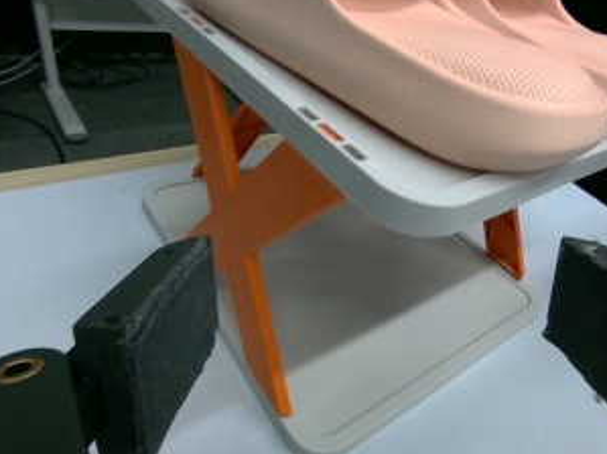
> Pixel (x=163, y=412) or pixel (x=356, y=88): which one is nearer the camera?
pixel (x=163, y=412)
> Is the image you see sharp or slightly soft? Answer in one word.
Soft
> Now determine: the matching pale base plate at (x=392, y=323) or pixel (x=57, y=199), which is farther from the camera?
pixel (x=57, y=199)
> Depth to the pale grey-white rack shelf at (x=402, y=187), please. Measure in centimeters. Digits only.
13.1
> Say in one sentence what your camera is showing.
Pink slippers sit on a grey and orange rack on a white surface, with dark gripper fingers on either side.
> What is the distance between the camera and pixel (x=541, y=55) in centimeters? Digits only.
14.5
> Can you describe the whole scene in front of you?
A small rack with a pale grey top and base joined by crossed orange legs stands on a white surface, with pink slippers resting on top. Your dark gripper fingers show at the left and right edges. Behind the surface there is a dark floor with some cables and a pale furniture leg.
